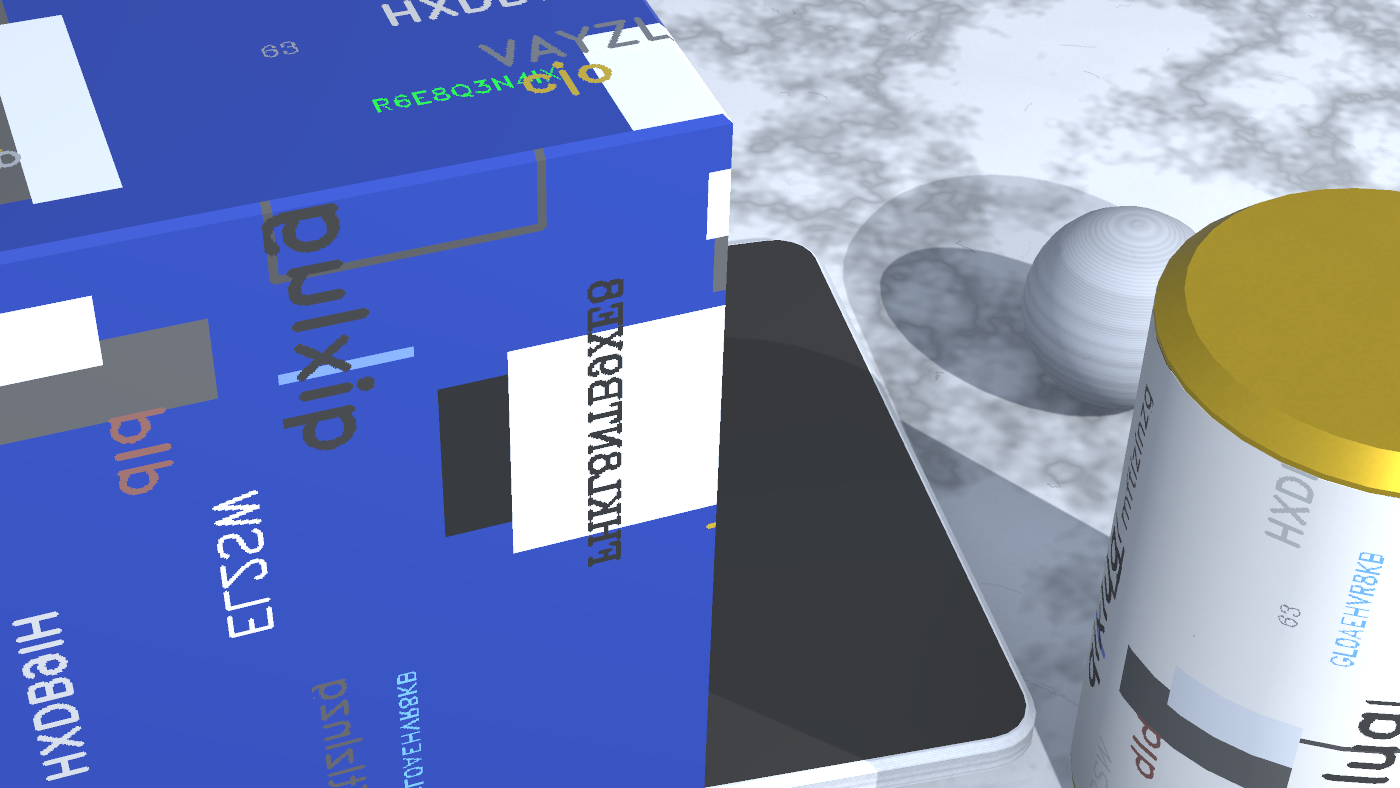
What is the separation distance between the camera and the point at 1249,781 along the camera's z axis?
38.5 centimetres

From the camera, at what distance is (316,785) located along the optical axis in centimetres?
26.9

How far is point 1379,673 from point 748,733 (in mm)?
118

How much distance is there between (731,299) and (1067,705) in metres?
0.127

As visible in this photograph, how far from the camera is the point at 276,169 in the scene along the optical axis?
22.4 centimetres

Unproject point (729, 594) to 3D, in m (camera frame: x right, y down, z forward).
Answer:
(0.006, 0.038, 0.461)

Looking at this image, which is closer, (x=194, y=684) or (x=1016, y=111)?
(x=194, y=684)

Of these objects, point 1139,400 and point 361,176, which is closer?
point 361,176

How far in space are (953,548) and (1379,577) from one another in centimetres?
13.1

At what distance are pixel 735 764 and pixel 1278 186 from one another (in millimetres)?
236

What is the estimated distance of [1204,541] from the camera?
0.366 meters

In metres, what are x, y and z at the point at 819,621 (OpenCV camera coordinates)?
(0.022, 0.043, 0.456)

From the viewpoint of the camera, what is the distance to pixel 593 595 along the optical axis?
0.875 feet

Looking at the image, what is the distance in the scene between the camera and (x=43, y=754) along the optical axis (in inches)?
9.89

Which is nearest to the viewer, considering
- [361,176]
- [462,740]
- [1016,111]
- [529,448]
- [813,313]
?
[361,176]

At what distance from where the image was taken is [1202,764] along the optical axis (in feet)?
1.276

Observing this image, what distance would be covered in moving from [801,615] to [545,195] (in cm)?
23.7

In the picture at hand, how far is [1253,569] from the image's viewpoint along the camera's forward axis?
0.361m

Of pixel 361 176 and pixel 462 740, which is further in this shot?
pixel 462 740

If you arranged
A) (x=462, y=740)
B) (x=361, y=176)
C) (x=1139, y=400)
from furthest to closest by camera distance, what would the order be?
(x=1139, y=400) → (x=462, y=740) → (x=361, y=176)

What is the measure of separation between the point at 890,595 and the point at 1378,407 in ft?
0.438

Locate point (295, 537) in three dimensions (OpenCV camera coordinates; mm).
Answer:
(-41, 15, 245)

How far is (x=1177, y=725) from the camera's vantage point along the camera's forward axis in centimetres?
38.9
